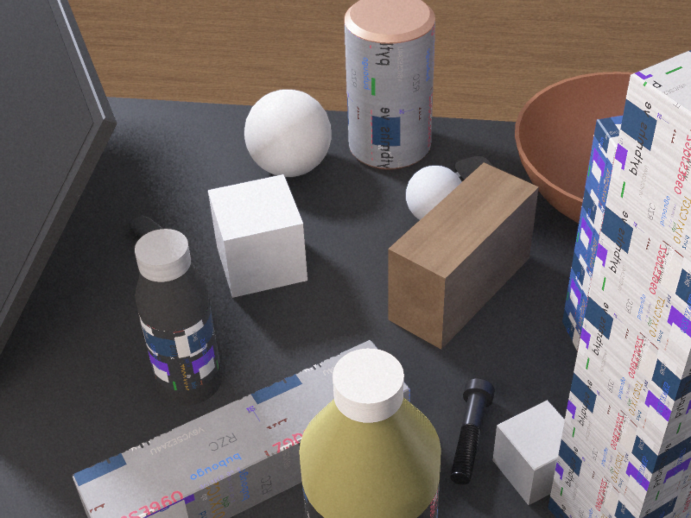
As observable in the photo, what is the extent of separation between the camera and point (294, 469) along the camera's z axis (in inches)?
23.27

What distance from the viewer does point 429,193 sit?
73.4 cm

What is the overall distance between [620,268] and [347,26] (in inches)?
14.56

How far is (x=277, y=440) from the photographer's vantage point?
0.578 metres

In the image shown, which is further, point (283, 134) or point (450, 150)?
point (450, 150)

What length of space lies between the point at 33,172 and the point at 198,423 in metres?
0.180

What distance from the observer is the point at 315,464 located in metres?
0.457

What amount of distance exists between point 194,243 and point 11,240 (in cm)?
16.2

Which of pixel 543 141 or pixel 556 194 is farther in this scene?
pixel 543 141

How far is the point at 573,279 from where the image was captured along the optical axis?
65.3 centimetres

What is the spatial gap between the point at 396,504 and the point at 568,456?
131 millimetres

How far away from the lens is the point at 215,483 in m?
0.561

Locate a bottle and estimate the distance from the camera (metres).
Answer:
(176, 319), 0.594 metres

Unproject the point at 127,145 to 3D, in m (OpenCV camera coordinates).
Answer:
(-0.179, -0.093, 0.844)

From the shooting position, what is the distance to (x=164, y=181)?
0.809 metres

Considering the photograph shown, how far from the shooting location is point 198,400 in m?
0.647

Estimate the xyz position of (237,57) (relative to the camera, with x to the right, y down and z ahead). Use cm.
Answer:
(-26.1, -49.0, 250.6)

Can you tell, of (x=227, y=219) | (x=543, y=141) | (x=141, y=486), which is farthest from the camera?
(x=543, y=141)

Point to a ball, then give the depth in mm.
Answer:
[429, 189], 734 mm
